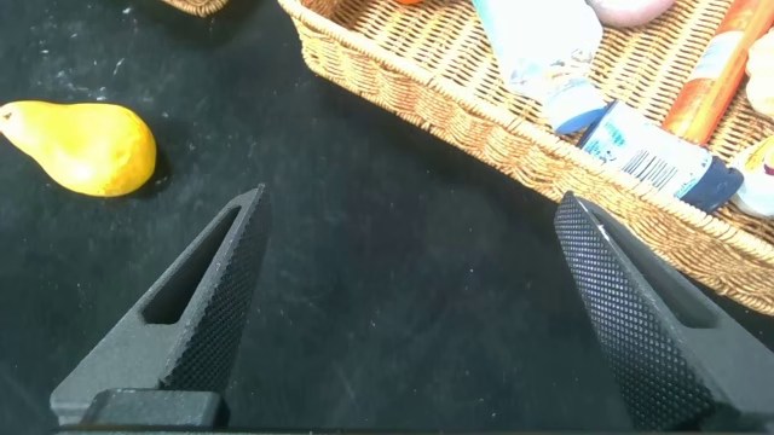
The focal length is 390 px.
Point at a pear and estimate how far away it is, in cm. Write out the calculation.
Pixel: (82, 148)
Endpoints: (76, 193), (79, 105)
Size in pixels = √((79 - 76)² + (193 - 105)²) = 88 px
Real size ≈ 6.3 cm
Depth = focal length · real size / size in pixels = 390 · 6.3 / 88 = 27.9 cm
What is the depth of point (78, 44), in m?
0.35
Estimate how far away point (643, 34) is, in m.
0.30
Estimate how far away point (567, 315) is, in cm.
25.7
